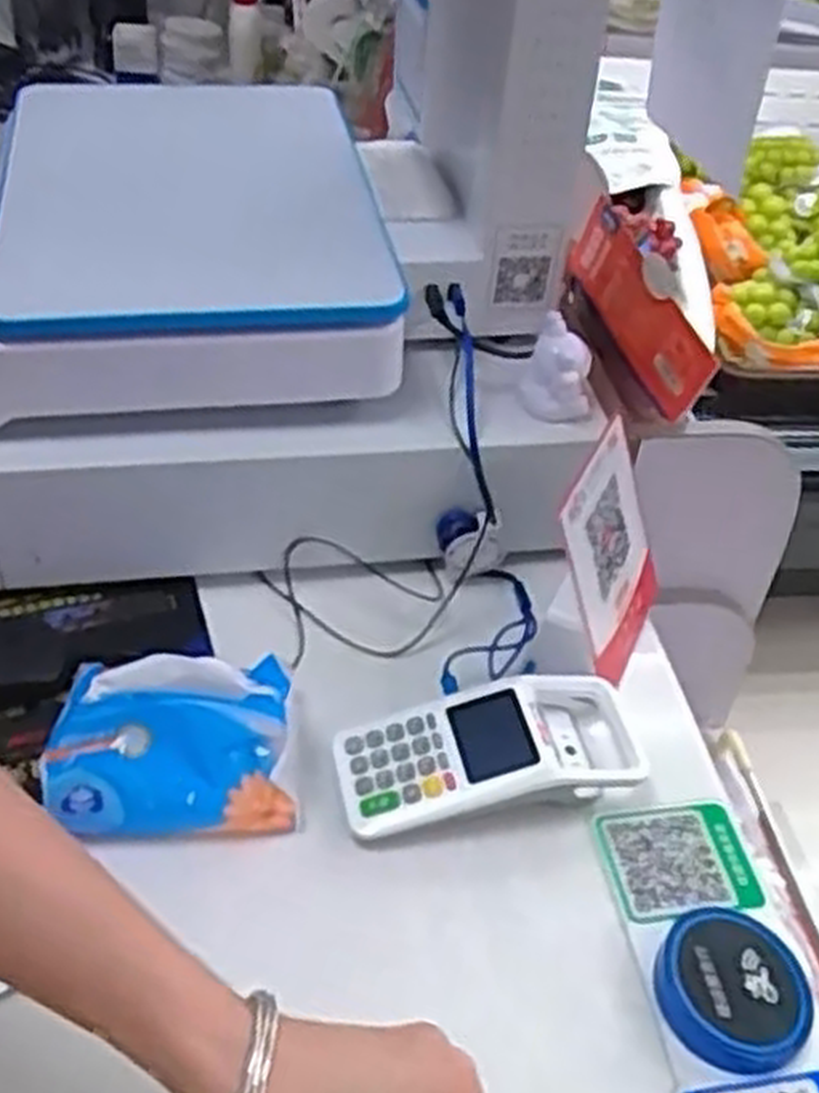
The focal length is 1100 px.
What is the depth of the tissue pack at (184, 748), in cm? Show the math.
Endpoints: (43, 748), (287, 748)
Physical size ~ 13.7 cm
Size in pixels = 287 - 43 = 244 px
Distance = focal length * physical size / size in pixels = 1100 * 13.7 / 244 = 61.8 cm
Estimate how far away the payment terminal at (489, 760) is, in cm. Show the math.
Endpoints: (338, 782), (626, 723)
Physical size ~ 17.4 cm
Size in pixels = sqrt((626 - 338)**2 + (782 - 723)**2) = 294 px
Distance = focal length * physical size / size in pixels = 1100 * 17.4 / 294 = 65.1 cm
